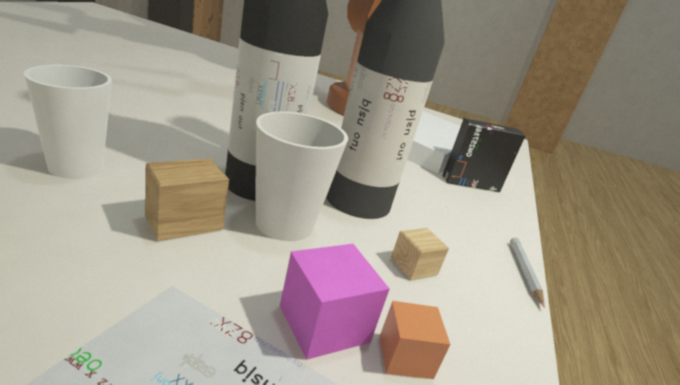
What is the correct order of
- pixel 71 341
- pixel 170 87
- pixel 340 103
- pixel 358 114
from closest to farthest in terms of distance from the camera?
pixel 71 341 < pixel 358 114 < pixel 170 87 < pixel 340 103

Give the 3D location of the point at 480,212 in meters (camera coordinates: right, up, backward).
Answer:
(0.175, -0.024, -0.536)

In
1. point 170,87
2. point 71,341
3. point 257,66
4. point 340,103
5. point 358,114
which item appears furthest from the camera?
point 340,103

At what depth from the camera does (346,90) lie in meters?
0.768

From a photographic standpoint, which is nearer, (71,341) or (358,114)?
(71,341)

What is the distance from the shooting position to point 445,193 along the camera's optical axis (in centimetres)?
56.1

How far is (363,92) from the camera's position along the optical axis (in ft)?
1.333

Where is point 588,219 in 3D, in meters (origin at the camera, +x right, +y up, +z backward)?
(1.278, -0.138, -2.228)

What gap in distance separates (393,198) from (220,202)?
189 millimetres

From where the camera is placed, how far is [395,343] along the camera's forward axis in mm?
279

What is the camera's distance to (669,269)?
193.7 cm

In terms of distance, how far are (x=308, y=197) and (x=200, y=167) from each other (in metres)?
0.094

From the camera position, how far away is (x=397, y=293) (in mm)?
363

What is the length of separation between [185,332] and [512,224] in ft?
1.308

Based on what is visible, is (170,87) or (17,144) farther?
(170,87)

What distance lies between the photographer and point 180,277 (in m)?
0.324

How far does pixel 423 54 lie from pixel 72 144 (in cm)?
32.2

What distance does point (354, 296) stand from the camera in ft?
0.890

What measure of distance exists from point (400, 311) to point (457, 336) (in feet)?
0.232

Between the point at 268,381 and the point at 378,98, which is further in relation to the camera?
the point at 378,98

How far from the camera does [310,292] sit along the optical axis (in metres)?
0.273

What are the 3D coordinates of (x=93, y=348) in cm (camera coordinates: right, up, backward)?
(-14.6, -9.2, -25.6)

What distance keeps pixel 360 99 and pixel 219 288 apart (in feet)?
0.697
